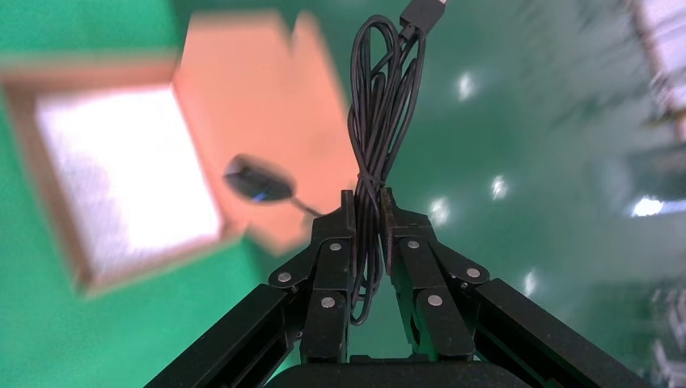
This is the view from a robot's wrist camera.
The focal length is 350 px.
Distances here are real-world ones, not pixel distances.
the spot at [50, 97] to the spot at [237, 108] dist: 198mm
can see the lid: true
